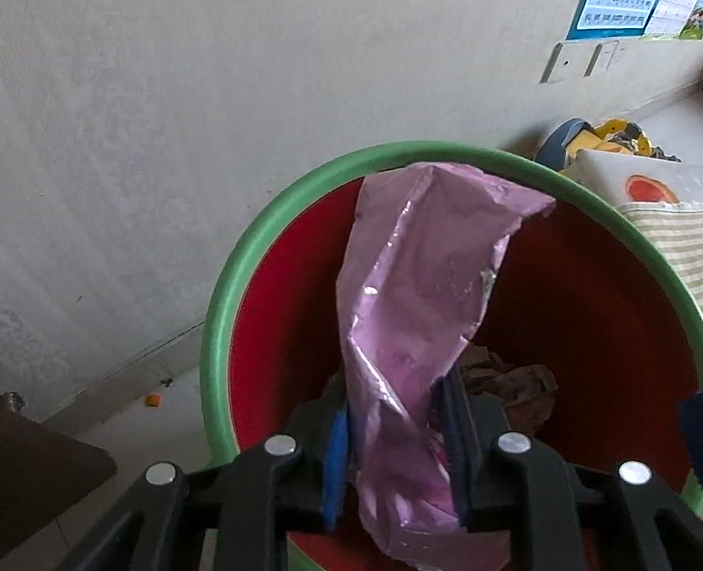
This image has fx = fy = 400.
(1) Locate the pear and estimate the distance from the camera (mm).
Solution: The camera can't see the pear from here.
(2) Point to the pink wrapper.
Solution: (418, 328)
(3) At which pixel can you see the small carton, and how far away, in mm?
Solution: The camera can't see the small carton from here.
